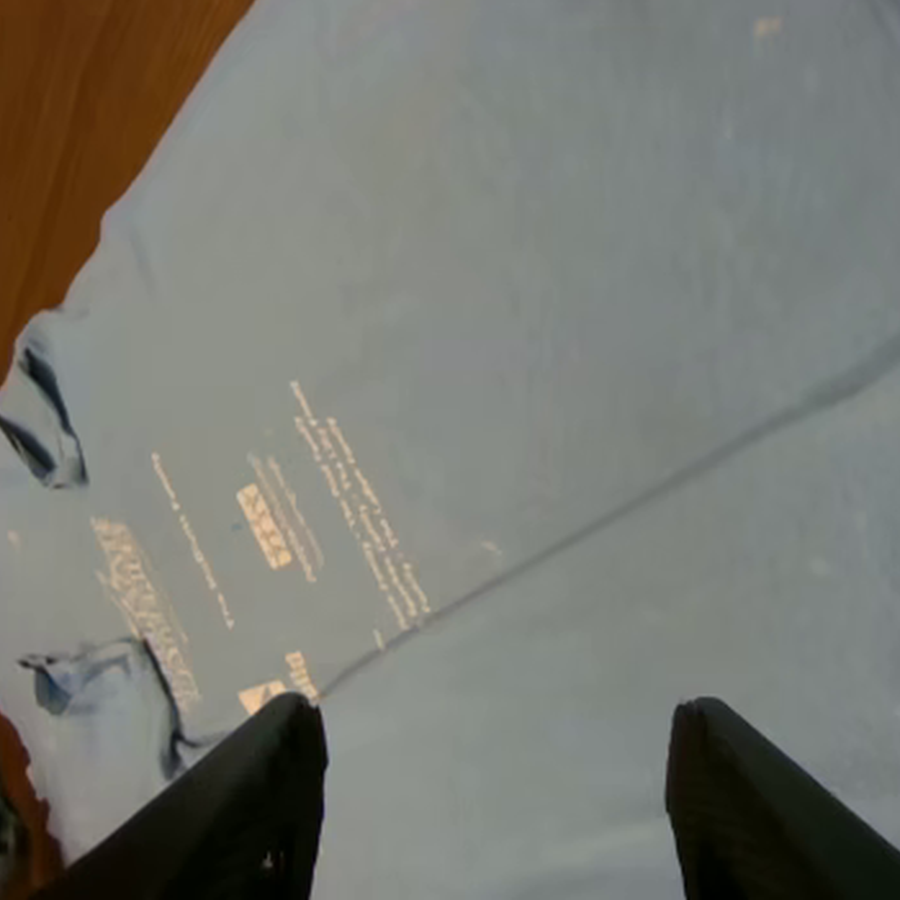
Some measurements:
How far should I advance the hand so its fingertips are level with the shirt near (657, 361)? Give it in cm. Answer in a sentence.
Looking down the gripper's axis, the fingertips are behind the shirt by 16.8 cm.

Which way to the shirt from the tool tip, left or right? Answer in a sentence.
With respect to the fingers, the shirt is located on the right.

